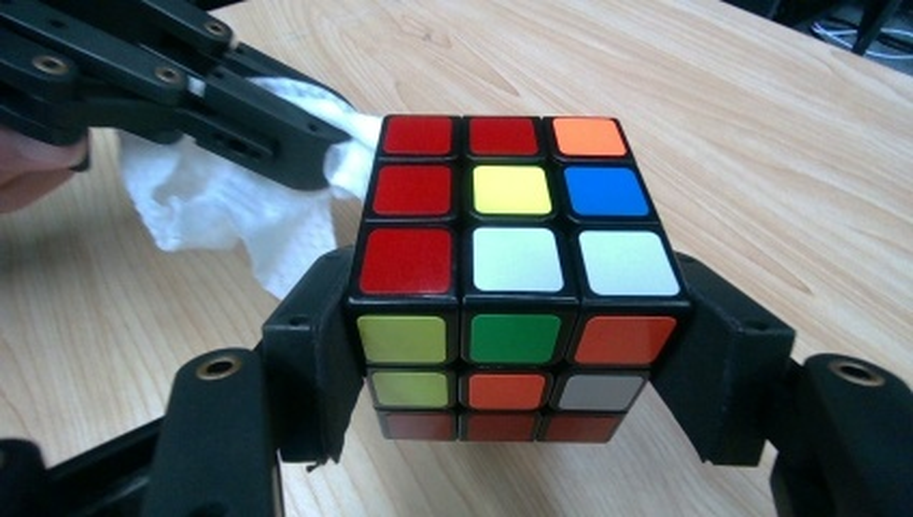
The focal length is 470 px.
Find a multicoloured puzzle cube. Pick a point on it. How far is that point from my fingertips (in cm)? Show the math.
Where the fingertips would meet: pixel (492, 285), depth: about 11.2 cm
Multicoloured puzzle cube: pixel (515, 281), depth: about 6.8 cm
Ahead = object depth - fingertip depth = 6.8 - 11.2 = -4.4 cm
Right of the fingertips: about 0.0 cm
Down from the fingertips: about -0.3 cm
Total distance = sqrt(ahead^2 + right^2 + down^2) = sqrt((-4.4)^2 + 0.0^2 + (-0.3)^2) = 4.4 cm
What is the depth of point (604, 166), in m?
0.09
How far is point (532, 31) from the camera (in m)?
0.32
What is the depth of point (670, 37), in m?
0.31
